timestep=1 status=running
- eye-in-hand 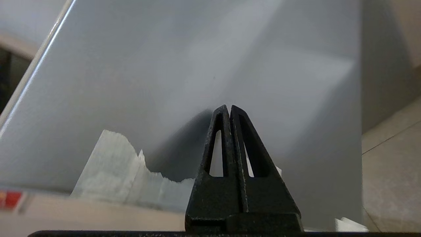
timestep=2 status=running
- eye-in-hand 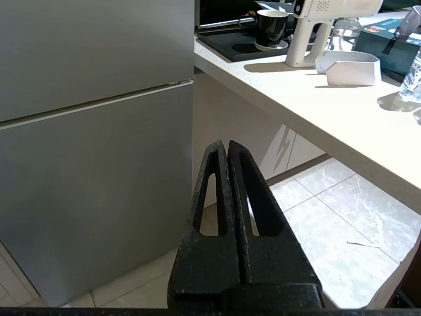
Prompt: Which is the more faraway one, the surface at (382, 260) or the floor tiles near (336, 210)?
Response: floor tiles near (336, 210)

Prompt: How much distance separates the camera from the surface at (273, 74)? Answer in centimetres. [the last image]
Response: 74.2

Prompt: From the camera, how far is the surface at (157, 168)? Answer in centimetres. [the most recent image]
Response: 93.9

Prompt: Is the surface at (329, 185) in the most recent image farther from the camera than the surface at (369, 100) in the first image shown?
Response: yep

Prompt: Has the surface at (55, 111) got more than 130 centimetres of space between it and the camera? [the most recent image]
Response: nope

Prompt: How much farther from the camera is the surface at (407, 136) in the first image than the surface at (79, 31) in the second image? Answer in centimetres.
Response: 33.3

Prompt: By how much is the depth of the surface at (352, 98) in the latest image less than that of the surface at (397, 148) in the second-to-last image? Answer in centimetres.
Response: 28.8

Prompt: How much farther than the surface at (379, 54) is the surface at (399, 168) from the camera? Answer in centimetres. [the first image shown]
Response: 22.3

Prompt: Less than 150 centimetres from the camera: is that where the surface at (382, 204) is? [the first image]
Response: yep

